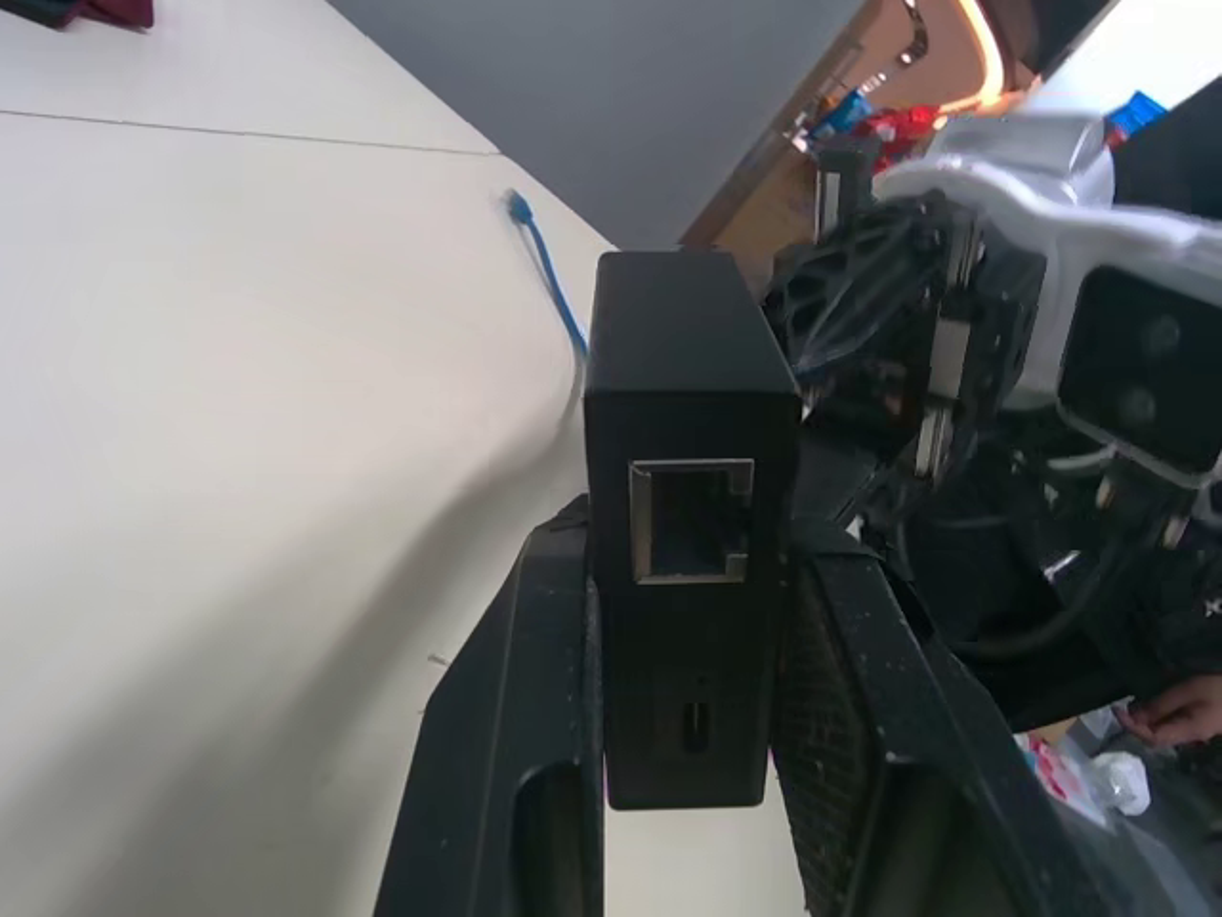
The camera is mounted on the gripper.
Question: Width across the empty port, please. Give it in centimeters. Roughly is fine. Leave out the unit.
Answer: 1

